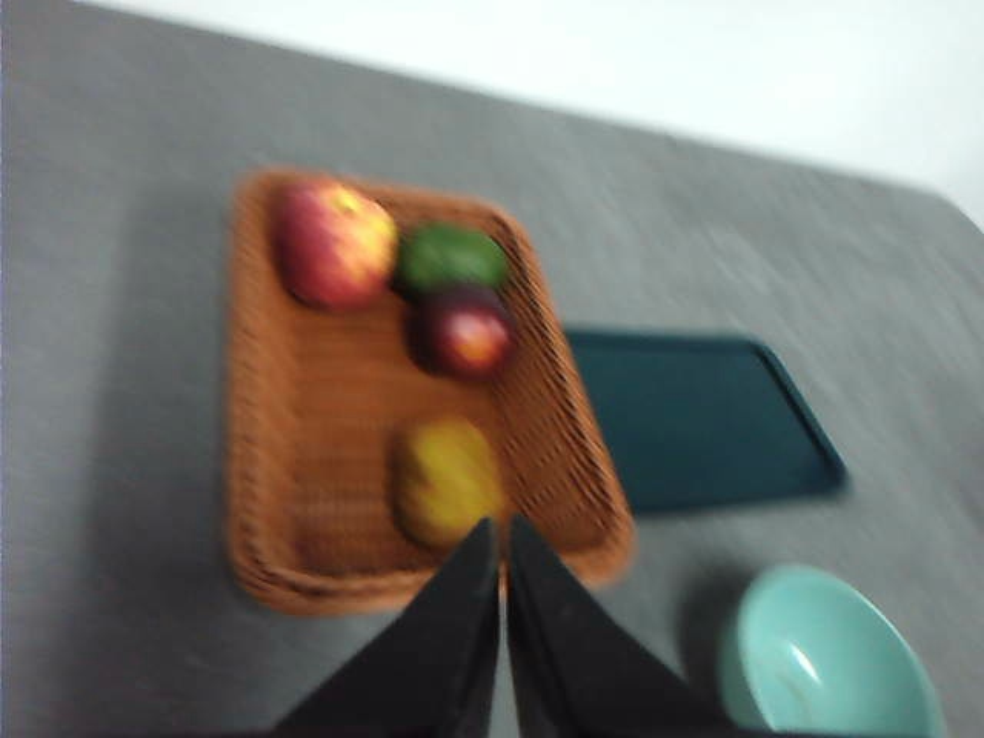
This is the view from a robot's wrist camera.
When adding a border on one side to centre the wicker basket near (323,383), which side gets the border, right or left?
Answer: left
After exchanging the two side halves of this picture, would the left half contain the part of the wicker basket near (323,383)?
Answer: no
